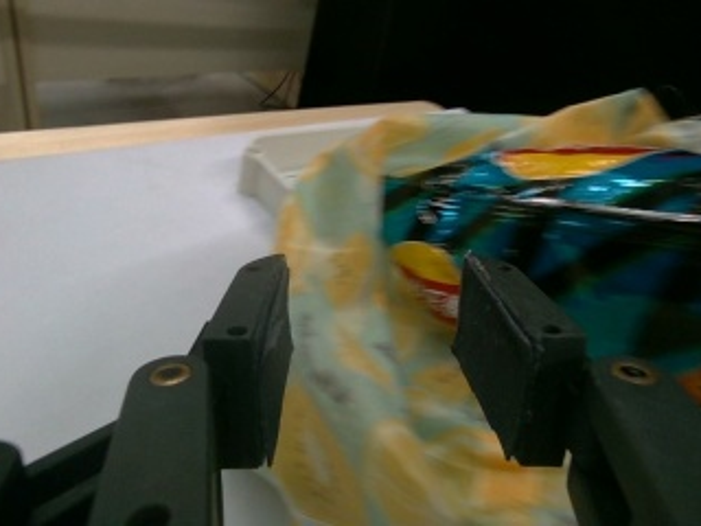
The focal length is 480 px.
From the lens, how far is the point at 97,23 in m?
1.262

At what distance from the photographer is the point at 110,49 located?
1321 millimetres

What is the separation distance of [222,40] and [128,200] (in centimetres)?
133.6

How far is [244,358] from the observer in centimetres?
7.1

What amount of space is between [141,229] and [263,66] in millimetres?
1458

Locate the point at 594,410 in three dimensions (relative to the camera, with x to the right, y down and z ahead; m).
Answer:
(0.034, 0.020, 0.067)

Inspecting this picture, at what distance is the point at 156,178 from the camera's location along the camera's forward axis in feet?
1.205

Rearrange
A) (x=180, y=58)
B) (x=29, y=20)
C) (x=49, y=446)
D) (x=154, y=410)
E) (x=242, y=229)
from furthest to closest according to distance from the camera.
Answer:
(x=180, y=58), (x=29, y=20), (x=242, y=229), (x=49, y=446), (x=154, y=410)

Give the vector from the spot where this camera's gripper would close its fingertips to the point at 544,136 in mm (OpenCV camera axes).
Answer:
(79, -62, 96)

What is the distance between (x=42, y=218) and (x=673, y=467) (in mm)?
347

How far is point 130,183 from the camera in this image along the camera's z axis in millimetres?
355

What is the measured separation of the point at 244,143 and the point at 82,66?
1175 millimetres

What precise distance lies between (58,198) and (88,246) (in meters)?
0.056

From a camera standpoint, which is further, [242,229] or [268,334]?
[242,229]

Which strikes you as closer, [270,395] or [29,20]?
[270,395]

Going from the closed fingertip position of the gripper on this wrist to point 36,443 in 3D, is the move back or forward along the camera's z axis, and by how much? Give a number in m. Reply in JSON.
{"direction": "forward", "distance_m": 0.085}

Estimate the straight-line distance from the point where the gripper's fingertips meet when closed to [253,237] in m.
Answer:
0.245

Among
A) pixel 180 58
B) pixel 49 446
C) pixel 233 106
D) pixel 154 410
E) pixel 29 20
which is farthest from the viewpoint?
pixel 233 106

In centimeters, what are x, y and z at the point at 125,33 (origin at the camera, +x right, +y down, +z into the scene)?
(-64.0, -65.2, 131.8)

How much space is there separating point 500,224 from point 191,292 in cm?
19.5

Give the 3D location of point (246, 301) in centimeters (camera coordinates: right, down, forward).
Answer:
(-1.8, 0.7, 8.3)

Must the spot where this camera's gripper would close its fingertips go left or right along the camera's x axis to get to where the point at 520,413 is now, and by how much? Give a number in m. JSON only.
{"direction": "right", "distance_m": 0.023}

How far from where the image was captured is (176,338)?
0.261 m

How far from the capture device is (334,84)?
1451 millimetres

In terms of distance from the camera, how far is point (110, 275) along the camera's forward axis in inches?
11.11

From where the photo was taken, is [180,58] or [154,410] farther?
[180,58]

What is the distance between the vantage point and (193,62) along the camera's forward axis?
4.833 feet
